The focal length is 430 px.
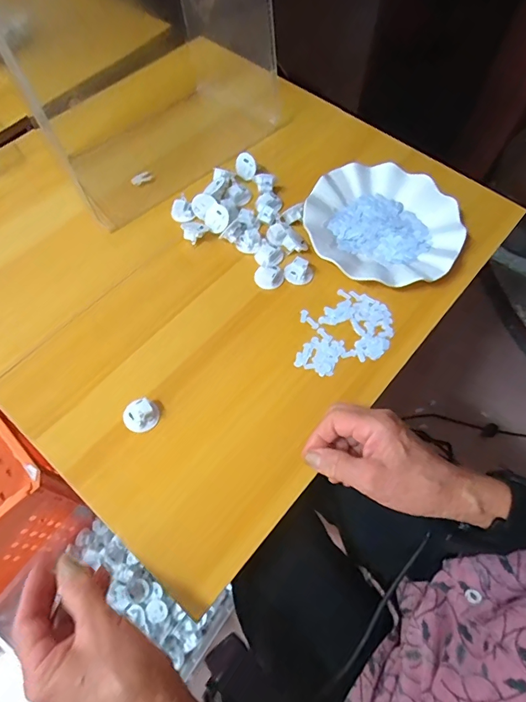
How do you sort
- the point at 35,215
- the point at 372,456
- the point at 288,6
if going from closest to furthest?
the point at 372,456 → the point at 35,215 → the point at 288,6

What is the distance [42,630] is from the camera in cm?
30.3

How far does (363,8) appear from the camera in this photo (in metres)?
0.549

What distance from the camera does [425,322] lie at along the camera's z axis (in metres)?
0.476

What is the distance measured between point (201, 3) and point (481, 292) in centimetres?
84.1

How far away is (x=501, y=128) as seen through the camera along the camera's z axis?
105.1 cm

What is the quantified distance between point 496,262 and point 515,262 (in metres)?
0.057

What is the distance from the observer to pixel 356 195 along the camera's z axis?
1.827 feet

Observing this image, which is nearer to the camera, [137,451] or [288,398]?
[137,451]

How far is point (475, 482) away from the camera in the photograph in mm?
328

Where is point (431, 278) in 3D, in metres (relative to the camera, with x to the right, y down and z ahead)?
(0.184, -0.079, 0.473)

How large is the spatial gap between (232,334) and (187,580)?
23.7 cm

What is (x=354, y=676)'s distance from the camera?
1.204 feet

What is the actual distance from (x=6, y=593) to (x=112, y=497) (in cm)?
49.1

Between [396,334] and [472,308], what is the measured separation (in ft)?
2.347

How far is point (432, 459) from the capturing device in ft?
1.093

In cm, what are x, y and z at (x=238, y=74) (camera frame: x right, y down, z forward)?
(-3.7, -41.2, 64.3)

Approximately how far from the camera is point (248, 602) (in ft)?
1.380

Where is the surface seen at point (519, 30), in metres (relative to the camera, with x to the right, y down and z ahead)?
(0.533, -0.666, 0.897)

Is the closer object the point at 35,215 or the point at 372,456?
the point at 372,456

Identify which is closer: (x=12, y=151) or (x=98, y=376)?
(x=98, y=376)

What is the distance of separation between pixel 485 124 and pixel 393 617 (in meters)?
1.140

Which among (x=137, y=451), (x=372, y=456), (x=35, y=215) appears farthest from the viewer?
(x=35, y=215)
